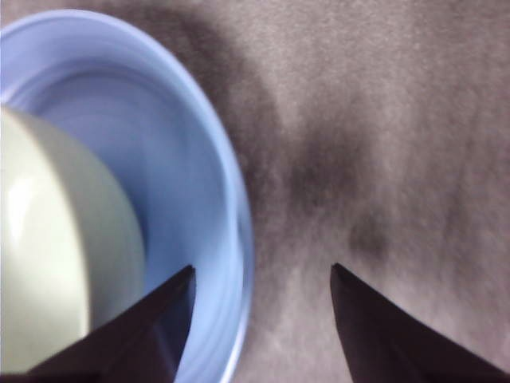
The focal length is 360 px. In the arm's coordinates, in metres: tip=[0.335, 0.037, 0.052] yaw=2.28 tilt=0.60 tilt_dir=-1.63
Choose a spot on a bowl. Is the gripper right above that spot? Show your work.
Bowl: at (48, 255)
Where the gripper would land: (290, 265)
Error right in the image: about -0.083 m
Error up in the image: about 0.004 m
Image right, in the arm's axes = (cos(yaw), sin(yaw)) = (cos(2.28), sin(2.28)) = (-0.651, 0.759)
Image up, in the arm's axes = (-sin(yaw), cos(yaw)) = (-0.759, -0.651)
Move = error right * image right + error up * image up = -0.083 * (-0.651, 0.759) + 0.004 * (-0.759, -0.651) = (0.051, -0.066) m
Goal = tip + move = (0.335, 0.037) + (0.051, -0.066) = (0.386, -0.029) m
Length of the move = sqrt(0.051^2 + (-0.066)^2) = 0.083 m
Lined up (within 0.02 m)? 0.083 >= 0.02, so no
